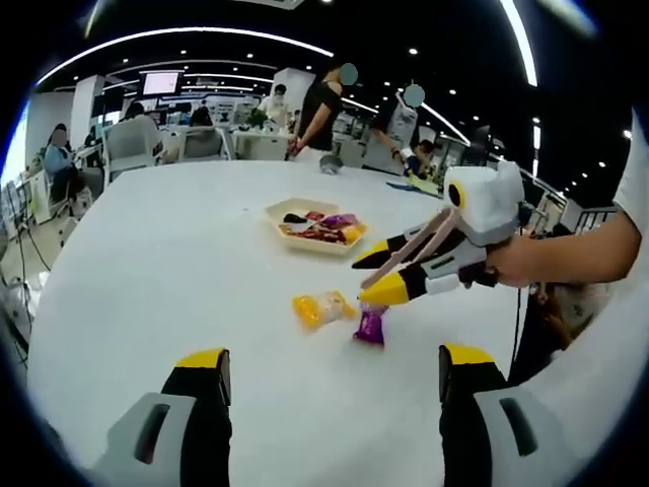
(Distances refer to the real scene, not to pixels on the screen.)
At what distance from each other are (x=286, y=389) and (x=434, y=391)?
6.67 inches

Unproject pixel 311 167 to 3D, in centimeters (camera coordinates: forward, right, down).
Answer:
(101.5, -9.3, -40.5)

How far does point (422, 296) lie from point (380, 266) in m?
0.15

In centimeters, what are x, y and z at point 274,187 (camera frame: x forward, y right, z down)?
(64.6, -17.8, -19.7)

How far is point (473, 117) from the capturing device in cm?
357.6

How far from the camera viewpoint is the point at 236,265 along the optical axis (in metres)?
0.31

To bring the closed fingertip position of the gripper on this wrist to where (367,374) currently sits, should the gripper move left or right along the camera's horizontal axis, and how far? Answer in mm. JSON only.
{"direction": "right", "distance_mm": 43}

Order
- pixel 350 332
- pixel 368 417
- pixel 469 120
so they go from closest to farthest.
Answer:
pixel 368 417 → pixel 350 332 → pixel 469 120

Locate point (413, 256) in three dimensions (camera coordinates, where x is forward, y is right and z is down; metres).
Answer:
(0.230, 0.093, 0.008)

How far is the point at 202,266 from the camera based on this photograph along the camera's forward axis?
28.2 centimetres

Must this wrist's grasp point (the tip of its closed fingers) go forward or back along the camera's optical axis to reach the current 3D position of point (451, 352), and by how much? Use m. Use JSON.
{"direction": "back", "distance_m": 0.035}

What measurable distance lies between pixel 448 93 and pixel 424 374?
5.22 m

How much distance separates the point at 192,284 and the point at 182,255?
2.99 inches

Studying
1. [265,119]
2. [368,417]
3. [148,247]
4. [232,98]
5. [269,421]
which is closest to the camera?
[269,421]

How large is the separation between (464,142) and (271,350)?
618.8 centimetres

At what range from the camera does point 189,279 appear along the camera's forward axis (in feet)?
0.83

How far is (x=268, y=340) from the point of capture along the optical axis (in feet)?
0.71

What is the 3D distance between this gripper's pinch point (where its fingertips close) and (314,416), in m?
0.11

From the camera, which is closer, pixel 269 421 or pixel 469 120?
pixel 269 421

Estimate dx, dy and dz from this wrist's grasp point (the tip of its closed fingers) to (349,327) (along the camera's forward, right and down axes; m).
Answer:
(0.134, 0.026, 0.048)

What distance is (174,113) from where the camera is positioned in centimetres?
397.4

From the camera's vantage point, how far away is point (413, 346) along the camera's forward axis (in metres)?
0.25

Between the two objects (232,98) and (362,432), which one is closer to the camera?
(362,432)

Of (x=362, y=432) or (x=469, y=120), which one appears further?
(x=469, y=120)

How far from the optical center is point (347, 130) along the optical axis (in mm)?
4901

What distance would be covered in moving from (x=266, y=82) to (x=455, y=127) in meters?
5.19

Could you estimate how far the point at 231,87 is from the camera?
419.2 centimetres
